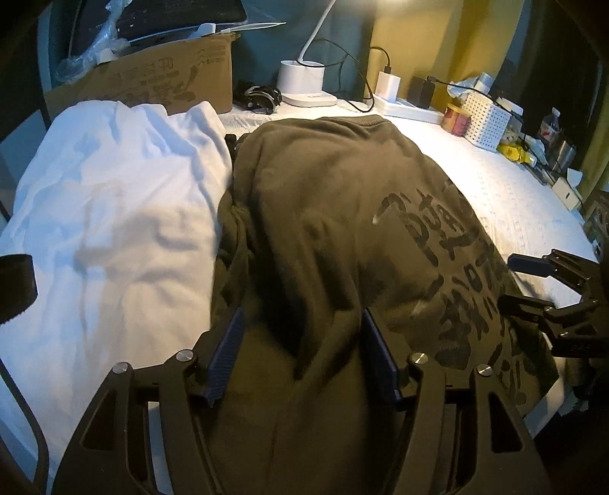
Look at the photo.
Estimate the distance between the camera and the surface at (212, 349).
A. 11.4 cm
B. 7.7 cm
B

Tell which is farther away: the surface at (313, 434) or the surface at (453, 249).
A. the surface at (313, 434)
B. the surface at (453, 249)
B

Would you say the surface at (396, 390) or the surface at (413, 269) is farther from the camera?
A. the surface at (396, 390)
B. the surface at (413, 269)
B

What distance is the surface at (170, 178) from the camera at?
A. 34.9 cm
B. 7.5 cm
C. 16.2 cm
C

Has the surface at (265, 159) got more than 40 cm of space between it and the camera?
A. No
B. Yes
A

